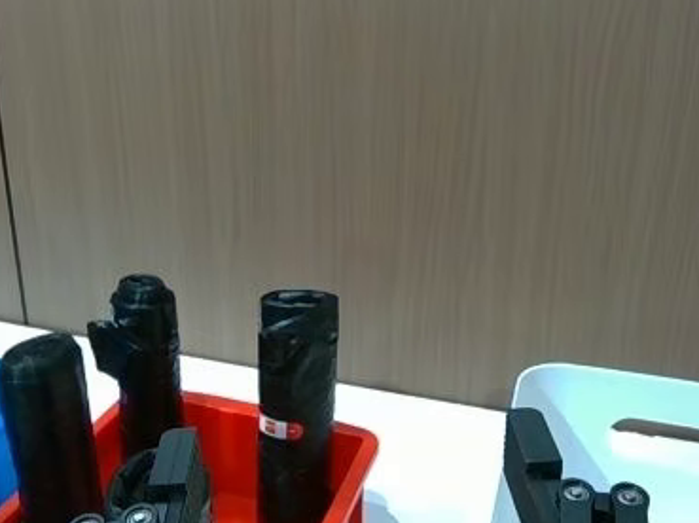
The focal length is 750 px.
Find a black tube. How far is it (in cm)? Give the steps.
Pixel: (42, 387)
Edge pixels: (17, 489), (96, 481)
Size in the image = √((96 − 17)² + (489 − 481)²) = 79 px
Real size ≈ 3.8 cm
Depth = focal length × real size / size in the image = 750 × 3.8 / 79 = 36.1 cm
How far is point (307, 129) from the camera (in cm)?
59.5
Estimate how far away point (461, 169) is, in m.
0.57
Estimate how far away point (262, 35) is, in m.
0.58
